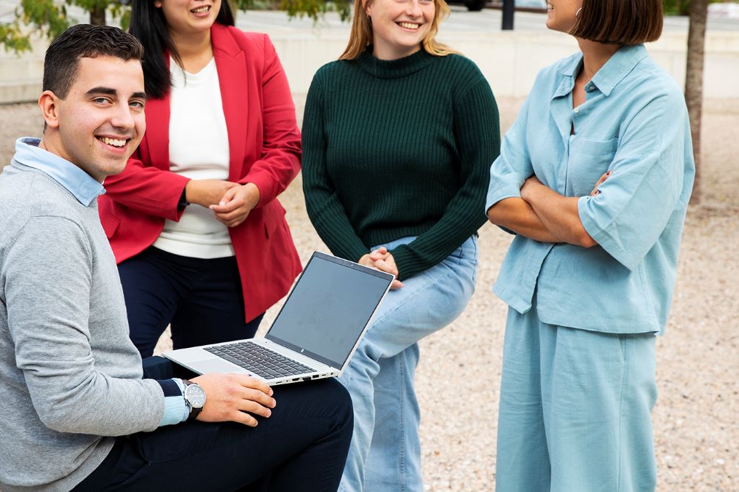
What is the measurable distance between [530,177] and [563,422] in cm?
66

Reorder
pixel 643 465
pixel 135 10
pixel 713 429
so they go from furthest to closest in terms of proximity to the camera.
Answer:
pixel 713 429 > pixel 135 10 > pixel 643 465

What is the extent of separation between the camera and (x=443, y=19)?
12.5 ft

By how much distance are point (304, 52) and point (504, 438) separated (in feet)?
59.4

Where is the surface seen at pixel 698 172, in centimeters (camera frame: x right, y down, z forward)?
(322, -72, 1252)

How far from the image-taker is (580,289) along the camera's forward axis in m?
3.15

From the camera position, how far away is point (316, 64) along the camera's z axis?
68.9 ft

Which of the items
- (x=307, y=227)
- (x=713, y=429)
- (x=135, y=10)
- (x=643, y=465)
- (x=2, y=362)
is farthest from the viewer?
(x=307, y=227)

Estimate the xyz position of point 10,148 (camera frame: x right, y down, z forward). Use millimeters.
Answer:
(-3827, -1036, 13332)

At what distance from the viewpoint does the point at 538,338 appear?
3290 millimetres

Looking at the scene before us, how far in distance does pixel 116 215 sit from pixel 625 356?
62.5 inches

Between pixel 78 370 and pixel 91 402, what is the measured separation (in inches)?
3.1

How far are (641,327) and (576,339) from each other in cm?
16

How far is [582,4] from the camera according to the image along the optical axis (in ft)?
10.1

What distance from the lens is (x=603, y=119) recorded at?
3157 mm

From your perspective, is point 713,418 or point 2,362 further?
point 713,418

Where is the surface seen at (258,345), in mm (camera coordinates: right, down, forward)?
(-301, 268, 3410)

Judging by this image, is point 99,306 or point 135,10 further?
point 135,10

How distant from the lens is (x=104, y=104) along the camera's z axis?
9.10 ft

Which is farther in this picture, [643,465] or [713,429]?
[713,429]

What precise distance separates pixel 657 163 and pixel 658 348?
4.24 metres

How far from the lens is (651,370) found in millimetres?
3211

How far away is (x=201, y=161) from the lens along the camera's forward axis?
3845 mm
